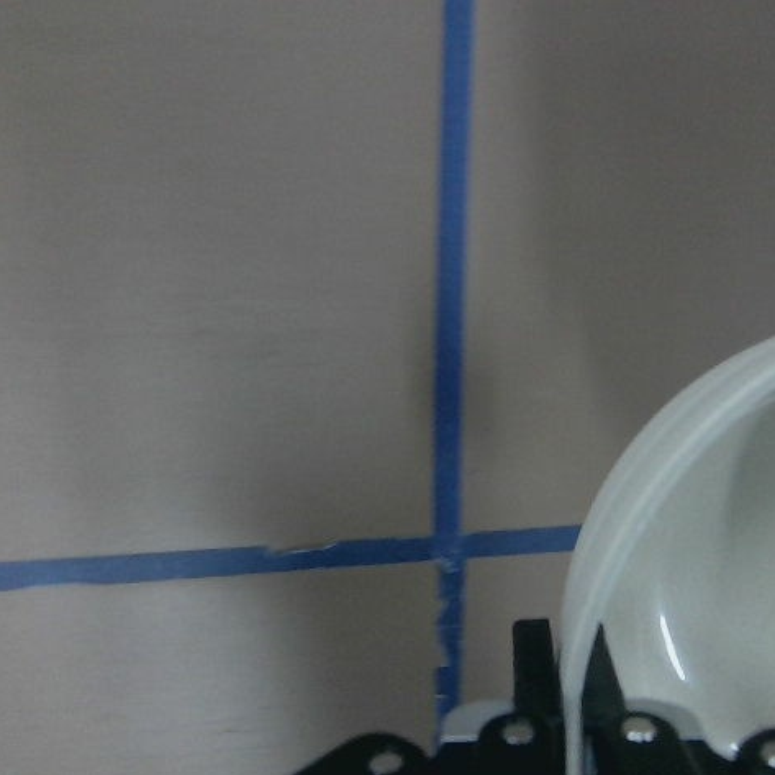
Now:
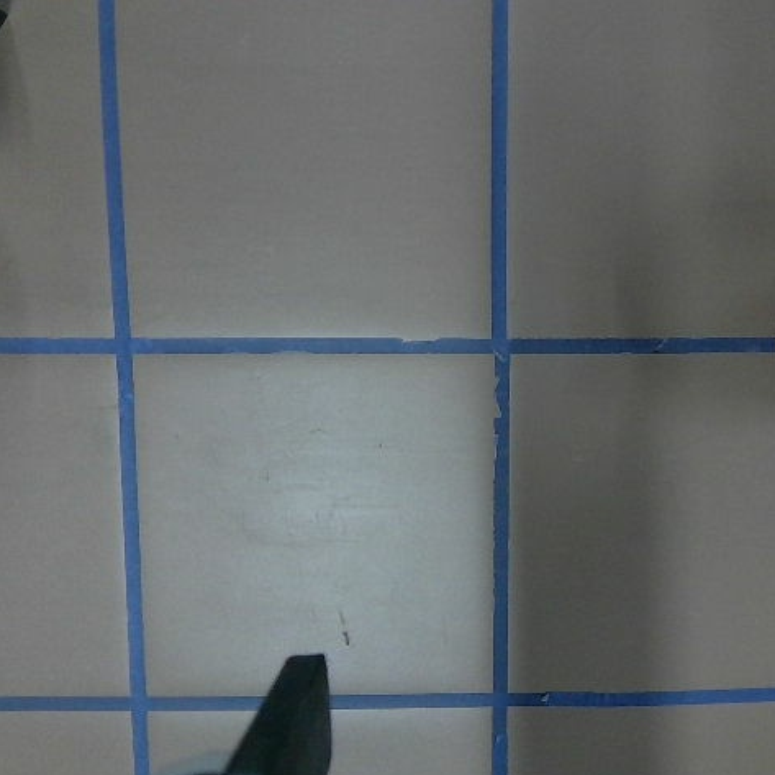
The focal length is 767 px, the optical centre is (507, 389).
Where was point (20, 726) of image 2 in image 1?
out of view
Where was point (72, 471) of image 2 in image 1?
out of view
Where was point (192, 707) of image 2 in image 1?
out of view
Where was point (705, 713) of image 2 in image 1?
out of view
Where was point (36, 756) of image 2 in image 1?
out of view
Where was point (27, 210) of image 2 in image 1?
out of view
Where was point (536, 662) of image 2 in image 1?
out of view
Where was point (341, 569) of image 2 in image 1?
out of view
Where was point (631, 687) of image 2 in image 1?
out of view
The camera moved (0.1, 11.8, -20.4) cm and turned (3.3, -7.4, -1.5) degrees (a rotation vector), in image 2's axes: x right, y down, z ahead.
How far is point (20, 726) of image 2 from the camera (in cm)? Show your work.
In image 1: out of view, so can't triangulate
Estimated depth ≈ 52.9 cm
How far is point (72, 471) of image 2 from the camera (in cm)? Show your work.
In image 1: out of view, so can't triangulate
Estimated depth ≈ 50.3 cm
